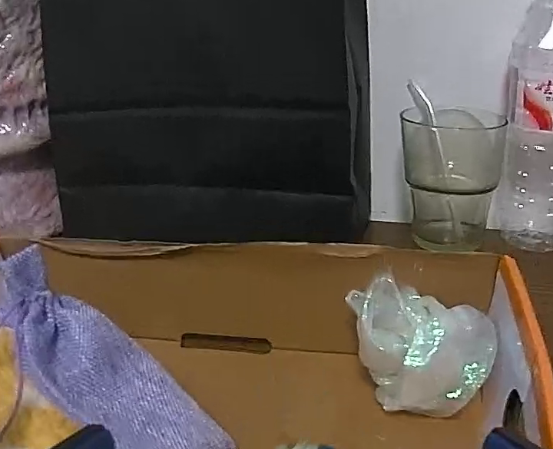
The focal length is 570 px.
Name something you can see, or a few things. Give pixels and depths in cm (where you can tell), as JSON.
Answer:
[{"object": "orange-edged cardboard box", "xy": [527, 325], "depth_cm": 23.0}, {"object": "clear plastic wad", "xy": [421, 348]}, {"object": "lilac drawstring pouch", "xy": [115, 380], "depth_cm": 22.6}]

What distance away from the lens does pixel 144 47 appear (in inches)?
16.28

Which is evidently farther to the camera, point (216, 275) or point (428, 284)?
point (216, 275)

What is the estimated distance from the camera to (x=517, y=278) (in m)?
0.266

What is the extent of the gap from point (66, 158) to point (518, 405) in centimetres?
39.7

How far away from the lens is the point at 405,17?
459 mm

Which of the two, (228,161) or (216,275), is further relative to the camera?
(228,161)

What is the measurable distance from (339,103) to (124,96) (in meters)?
0.171

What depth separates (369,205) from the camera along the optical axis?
1.627 feet

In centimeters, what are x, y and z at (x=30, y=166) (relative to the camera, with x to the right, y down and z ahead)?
(-23.3, -6.0, 50.9)

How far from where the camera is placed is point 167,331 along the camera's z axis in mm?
361

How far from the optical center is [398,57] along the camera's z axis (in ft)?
1.556

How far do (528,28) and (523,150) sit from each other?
0.324 ft

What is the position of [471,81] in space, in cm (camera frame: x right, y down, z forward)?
(16.6, -12.7, 46.5)

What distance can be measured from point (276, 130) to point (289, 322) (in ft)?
0.471

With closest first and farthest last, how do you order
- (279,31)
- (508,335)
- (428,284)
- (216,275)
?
1. (508,335)
2. (428,284)
3. (216,275)
4. (279,31)

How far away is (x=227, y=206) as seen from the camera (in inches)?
17.33

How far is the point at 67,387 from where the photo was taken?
211 mm
